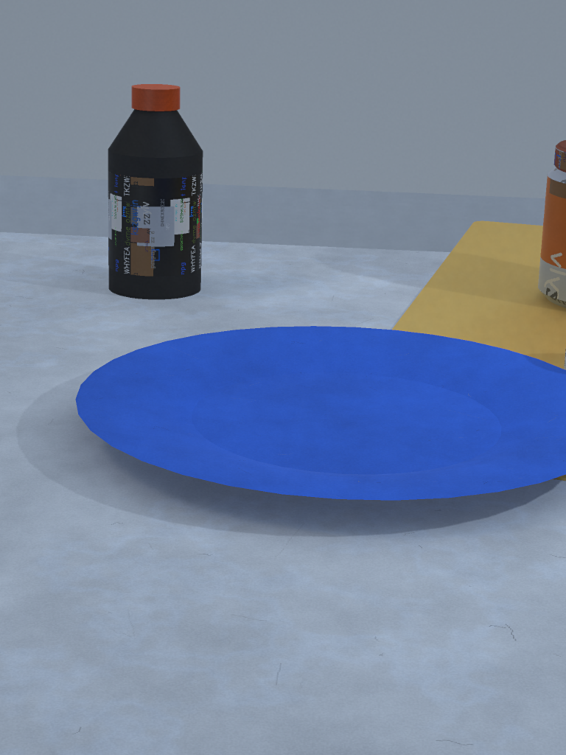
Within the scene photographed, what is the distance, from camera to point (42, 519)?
0.59 m

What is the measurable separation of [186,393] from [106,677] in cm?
26.9

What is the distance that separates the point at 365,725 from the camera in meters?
0.45

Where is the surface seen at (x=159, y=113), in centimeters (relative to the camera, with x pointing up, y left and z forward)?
(16.1, 7.5, 90.9)

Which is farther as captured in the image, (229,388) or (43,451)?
(229,388)

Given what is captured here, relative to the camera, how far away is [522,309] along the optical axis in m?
0.93

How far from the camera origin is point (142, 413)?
68.2cm

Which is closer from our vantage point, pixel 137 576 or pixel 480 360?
pixel 137 576

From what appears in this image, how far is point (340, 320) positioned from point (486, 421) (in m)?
0.20

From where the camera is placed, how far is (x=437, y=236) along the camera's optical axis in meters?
4.71

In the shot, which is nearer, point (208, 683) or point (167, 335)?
point (208, 683)

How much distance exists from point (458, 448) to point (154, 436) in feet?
0.45

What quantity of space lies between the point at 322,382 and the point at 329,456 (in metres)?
0.11

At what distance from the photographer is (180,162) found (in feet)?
2.98

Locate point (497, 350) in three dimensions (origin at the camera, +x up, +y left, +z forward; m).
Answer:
(0.014, -0.114, 0.788)

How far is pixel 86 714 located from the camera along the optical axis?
450 mm

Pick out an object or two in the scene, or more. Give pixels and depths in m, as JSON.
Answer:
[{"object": "bottle", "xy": [155, 200], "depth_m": 0.908}]

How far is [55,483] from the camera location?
62.9cm
